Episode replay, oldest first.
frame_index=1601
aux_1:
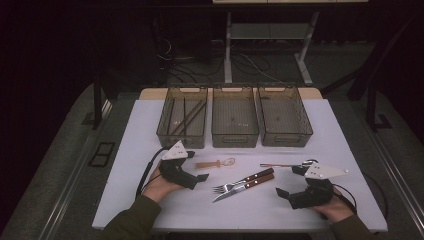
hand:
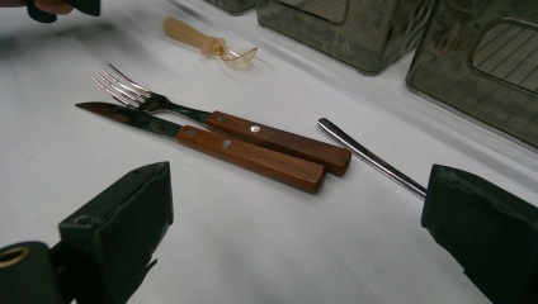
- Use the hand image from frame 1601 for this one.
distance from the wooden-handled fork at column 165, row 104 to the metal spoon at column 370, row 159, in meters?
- ~0.153m
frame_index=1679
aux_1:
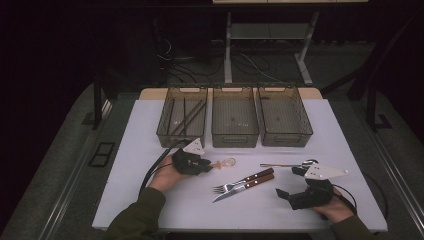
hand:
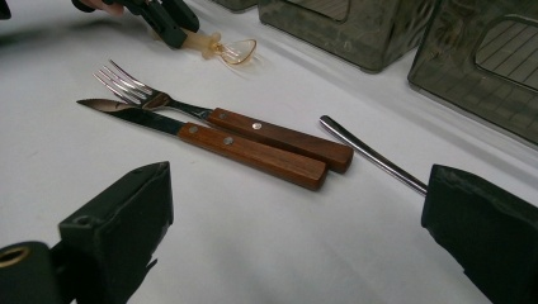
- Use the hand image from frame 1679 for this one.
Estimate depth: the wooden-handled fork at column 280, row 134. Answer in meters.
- ~0.169m
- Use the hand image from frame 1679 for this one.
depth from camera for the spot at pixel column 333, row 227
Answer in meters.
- ~0.139m
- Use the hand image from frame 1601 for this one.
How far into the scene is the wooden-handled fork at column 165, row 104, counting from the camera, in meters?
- ~0.211m
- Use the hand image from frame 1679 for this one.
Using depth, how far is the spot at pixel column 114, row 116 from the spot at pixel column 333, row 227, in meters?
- ~0.175m
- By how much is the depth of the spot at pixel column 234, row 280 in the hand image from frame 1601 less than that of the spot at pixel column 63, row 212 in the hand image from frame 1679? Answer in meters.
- 0.029m
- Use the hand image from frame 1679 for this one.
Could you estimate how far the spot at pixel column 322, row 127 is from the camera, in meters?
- ~0.186m
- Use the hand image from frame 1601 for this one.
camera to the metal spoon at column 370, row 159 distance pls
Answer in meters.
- ~0.166m
